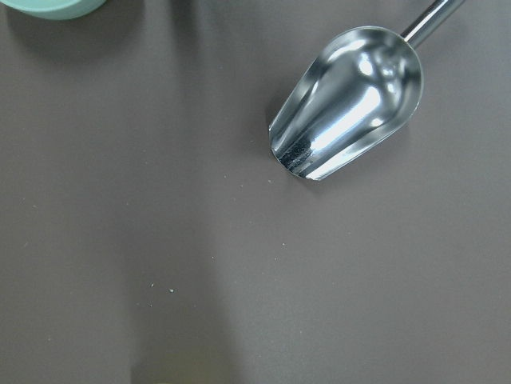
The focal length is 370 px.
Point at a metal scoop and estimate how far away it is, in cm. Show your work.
Pixel: (348, 100)
Endpoints: (326, 46), (412, 113)
Size in the image = √((412 - 326)² + (113 - 46)²) = 109 px
Physical size ≈ 9.8 cm
Distance from the camera = focal length × physical size / size in the image = 370 × 9.8 / 109 = 33.3 cm
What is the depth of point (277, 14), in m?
0.361
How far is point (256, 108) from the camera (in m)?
0.361
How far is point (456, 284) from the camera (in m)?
0.360
